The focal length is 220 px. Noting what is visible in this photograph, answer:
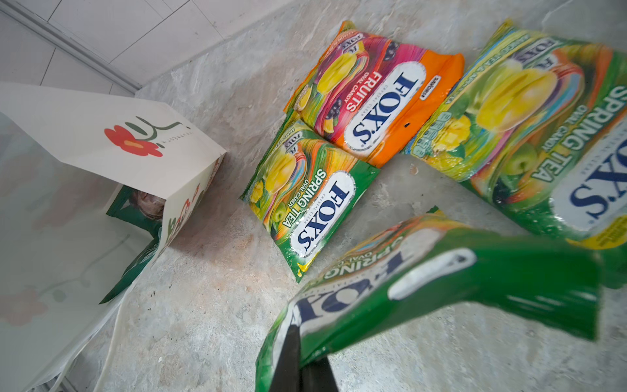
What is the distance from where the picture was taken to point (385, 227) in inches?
8.91

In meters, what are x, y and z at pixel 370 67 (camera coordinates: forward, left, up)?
(0.235, -0.072, 0.143)

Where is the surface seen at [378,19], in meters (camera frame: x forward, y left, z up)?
(0.287, -0.099, 0.233)

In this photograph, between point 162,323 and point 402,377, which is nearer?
point 402,377

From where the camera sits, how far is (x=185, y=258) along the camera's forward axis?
37.3 centimetres

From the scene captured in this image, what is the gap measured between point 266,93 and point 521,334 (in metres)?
0.401

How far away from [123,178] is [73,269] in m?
0.211

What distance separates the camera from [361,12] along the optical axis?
0.997 ft

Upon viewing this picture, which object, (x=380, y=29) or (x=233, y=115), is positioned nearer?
(x=380, y=29)

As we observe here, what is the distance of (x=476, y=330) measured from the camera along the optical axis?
6.82 inches

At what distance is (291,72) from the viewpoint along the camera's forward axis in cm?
34.5

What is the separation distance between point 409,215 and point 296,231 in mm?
117

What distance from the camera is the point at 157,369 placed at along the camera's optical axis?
1.139 ft

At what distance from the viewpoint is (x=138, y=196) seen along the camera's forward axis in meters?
0.359

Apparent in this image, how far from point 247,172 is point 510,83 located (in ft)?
1.008

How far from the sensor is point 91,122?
0.177 m

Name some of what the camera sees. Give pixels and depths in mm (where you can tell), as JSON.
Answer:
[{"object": "held green pouch", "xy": [441, 282]}, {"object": "orange-pink pouch", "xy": [383, 102], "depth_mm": 226}]

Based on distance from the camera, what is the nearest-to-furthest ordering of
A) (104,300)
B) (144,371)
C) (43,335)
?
(43,335) → (104,300) → (144,371)
